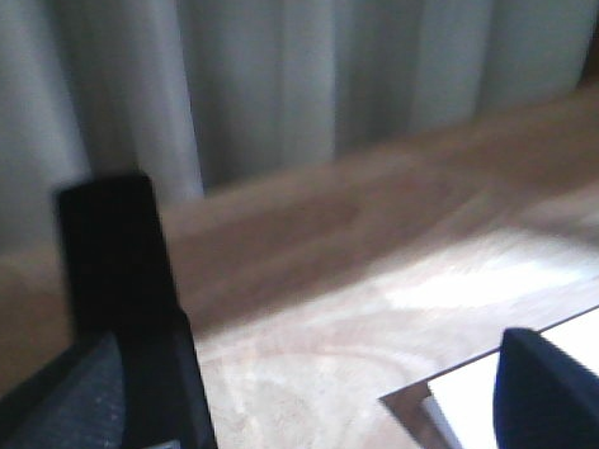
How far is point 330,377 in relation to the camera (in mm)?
282

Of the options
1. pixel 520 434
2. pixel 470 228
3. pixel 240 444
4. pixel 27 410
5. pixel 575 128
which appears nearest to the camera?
pixel 27 410

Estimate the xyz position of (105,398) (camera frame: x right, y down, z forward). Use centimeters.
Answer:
(-3.5, 3.2, 11.5)

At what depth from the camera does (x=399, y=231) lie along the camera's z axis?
0.364 metres

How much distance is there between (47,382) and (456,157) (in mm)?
373

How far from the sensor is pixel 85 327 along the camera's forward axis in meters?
0.232

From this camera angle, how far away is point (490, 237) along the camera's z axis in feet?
1.173

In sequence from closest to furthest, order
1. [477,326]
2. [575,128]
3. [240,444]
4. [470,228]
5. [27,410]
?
[27,410], [240,444], [477,326], [470,228], [575,128]

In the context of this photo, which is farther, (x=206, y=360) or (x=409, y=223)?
(x=409, y=223)

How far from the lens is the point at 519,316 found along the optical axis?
30.8cm

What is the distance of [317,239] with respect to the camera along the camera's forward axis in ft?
1.187

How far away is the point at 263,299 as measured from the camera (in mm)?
318

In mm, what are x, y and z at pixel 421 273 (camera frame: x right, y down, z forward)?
(66, 27, 335)

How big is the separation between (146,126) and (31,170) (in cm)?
7.5

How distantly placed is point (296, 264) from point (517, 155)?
192 mm

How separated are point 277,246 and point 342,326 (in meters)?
0.072

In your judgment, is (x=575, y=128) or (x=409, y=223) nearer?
(x=409, y=223)

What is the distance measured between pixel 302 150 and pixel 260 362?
7.79 inches

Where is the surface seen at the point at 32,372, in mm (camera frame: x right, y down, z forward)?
(-114, 63, 270)

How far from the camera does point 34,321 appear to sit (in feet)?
1.045

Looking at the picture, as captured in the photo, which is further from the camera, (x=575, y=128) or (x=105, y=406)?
(x=575, y=128)

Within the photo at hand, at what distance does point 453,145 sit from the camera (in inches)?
17.80

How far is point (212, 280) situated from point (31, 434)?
245mm
